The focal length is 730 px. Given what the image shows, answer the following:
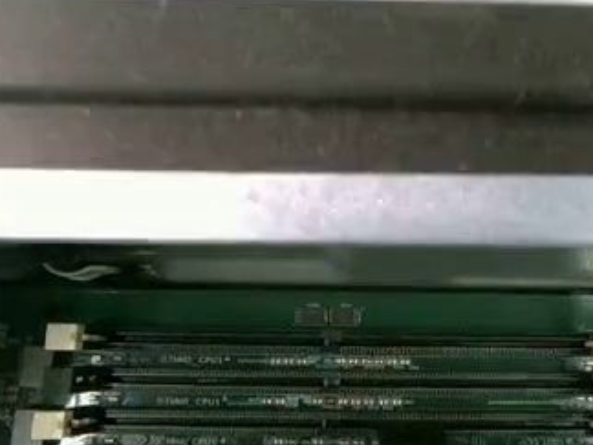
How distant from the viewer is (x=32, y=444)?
0.191 meters

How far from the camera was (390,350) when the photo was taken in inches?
7.65

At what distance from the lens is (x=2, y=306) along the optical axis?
8.10 inches

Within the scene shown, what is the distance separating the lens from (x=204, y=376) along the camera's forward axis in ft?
0.645

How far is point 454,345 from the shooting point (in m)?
0.193

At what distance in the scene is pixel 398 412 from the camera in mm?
191

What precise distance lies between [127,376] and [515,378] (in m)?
0.101

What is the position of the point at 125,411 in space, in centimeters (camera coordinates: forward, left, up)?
(19.5, 4.3, -4.8)

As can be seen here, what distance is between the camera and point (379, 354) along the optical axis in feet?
0.637

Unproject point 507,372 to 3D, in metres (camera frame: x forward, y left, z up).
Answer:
(0.190, -0.056, -0.040)

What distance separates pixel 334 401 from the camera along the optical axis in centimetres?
19.3

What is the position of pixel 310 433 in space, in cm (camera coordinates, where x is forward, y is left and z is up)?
(19.2, -0.4, -5.4)

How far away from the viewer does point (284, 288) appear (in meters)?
0.196
